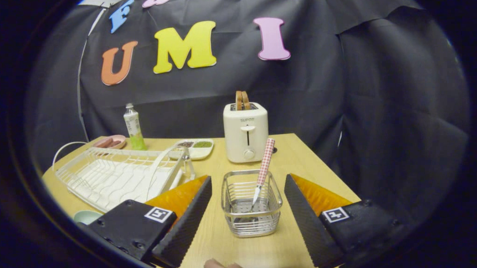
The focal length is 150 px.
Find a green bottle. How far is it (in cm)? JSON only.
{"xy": [131, 115], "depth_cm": 42.4}
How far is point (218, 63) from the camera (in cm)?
65.3
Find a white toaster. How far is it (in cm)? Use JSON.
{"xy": [245, 121], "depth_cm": 37.7}
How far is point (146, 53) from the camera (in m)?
0.59
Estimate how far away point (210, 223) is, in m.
0.20
